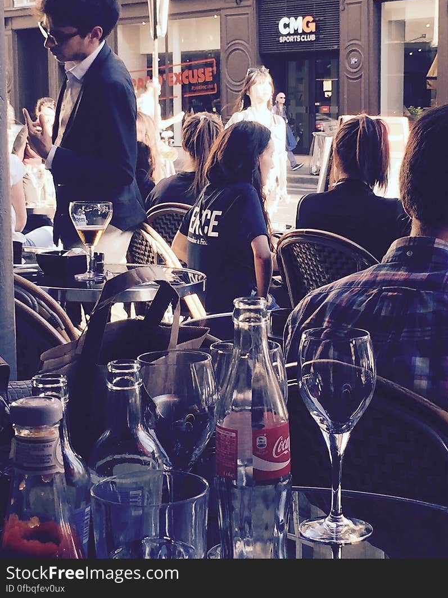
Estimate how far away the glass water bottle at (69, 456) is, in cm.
101.2
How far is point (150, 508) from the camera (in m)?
0.927
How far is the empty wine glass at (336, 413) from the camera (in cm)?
125.1
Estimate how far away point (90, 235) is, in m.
3.406
